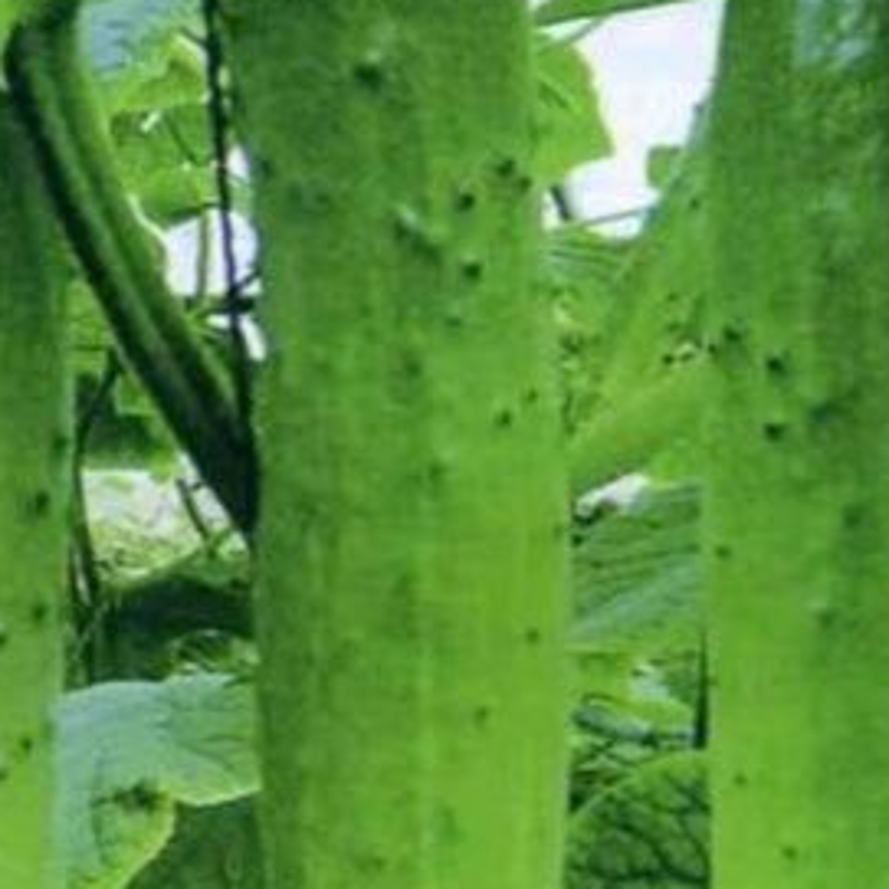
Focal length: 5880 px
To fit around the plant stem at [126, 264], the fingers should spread 9 mm.
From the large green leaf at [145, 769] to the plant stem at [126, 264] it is 273 mm.
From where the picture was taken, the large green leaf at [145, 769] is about 1101 mm away.
